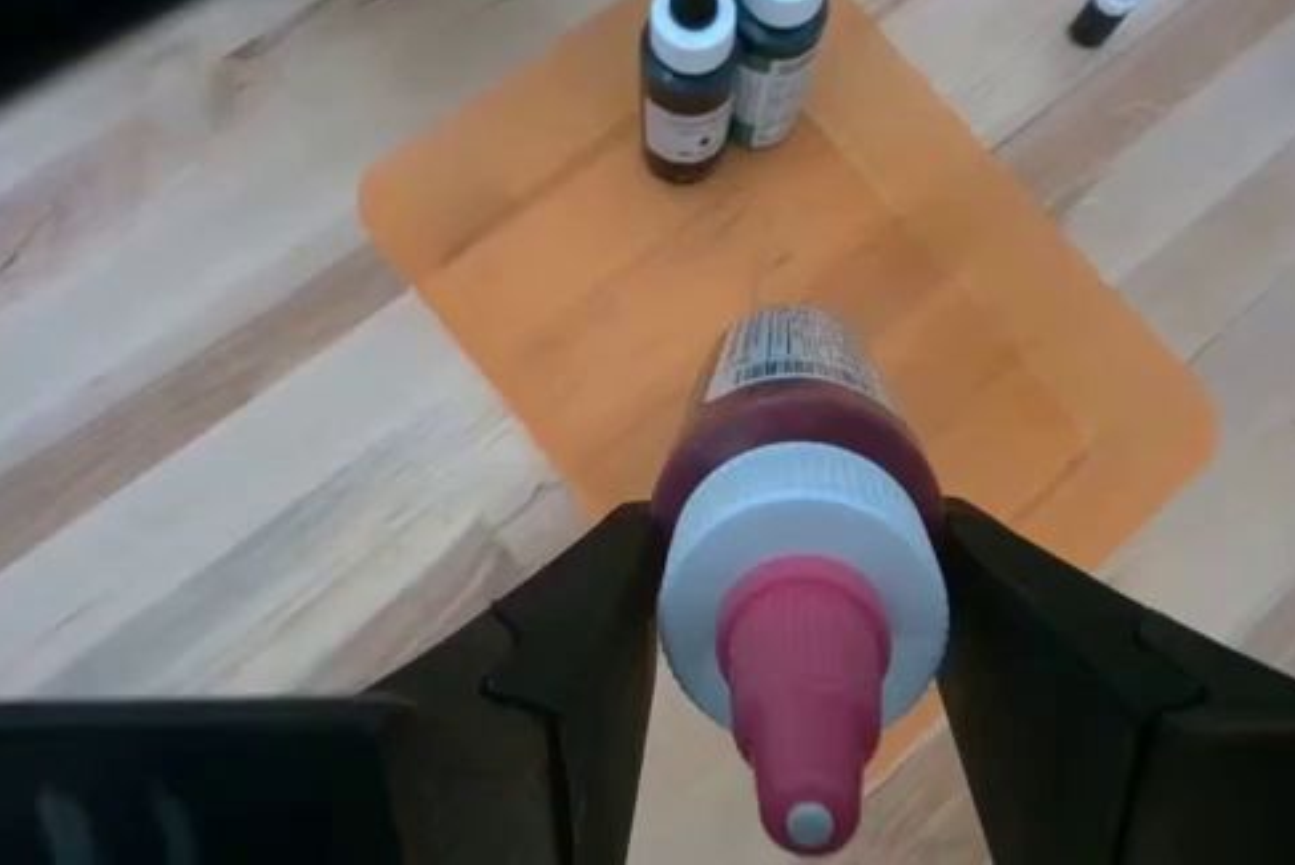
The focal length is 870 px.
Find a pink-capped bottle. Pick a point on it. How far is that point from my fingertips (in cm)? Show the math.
Where the fingertips would meet: at (801, 546), depth ≈ 11.0 cm
Pink-capped bottle: at (796, 501), depth ≈ 8.1 cm
Forward = object depth - fingertip depth = 8.1 - 11.0 = -2.9 cm
Right of the fingertips ≈ -0.3 cm
Down from the fingertips ≈ -0.9 cm
Total distance = √(forward² + right² + down²) = √((-2.9)² + (-0.3)² + (-0.9)²) = 3.1 cm
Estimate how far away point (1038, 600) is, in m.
0.075
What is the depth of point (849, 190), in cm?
36.8
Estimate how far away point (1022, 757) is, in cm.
7.6
